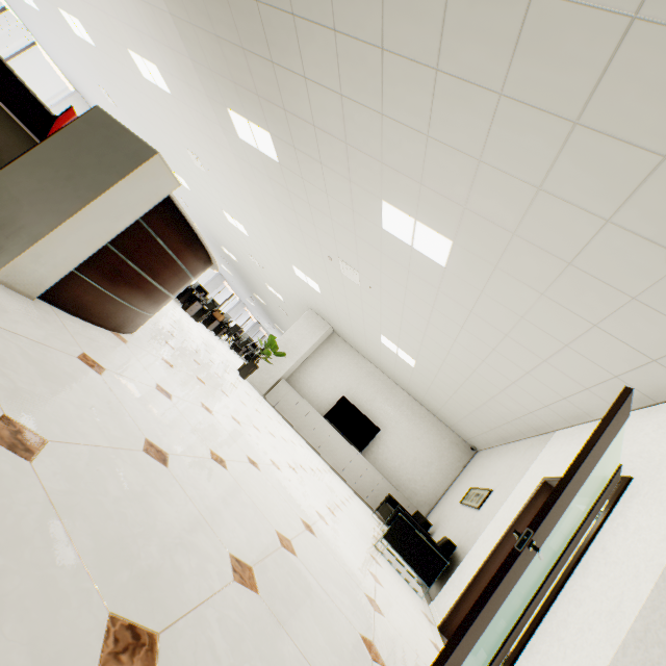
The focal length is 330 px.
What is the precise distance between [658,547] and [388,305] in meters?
4.50

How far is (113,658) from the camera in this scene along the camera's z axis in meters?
0.78

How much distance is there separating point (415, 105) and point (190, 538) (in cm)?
323

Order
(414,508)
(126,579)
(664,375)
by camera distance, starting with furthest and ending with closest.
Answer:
(414,508)
(664,375)
(126,579)

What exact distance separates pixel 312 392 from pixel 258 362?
188cm

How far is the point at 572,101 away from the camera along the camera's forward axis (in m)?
1.92

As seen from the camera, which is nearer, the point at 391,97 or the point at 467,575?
the point at 391,97

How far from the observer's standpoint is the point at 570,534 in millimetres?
2443

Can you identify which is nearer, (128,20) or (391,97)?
(391,97)

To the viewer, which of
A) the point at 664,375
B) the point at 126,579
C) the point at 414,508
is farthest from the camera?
the point at 414,508

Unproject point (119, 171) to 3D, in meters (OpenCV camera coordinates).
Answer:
(-1.34, -1.02, 2.09)

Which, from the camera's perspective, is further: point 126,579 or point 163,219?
point 163,219

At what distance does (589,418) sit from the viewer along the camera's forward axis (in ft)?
13.5

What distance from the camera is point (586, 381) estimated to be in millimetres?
3637

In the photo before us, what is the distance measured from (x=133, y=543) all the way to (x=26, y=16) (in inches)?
604

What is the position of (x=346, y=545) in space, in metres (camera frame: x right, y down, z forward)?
(0.13, 2.17, 3.40)

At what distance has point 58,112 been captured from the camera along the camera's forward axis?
482 inches

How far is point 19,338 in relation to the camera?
160 centimetres

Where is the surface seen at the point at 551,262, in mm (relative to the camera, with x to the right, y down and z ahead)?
(1859, -599, 2840)

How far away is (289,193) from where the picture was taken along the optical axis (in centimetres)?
556

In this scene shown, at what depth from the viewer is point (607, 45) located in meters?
1.66

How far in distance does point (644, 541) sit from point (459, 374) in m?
3.91

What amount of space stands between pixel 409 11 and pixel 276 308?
572 inches
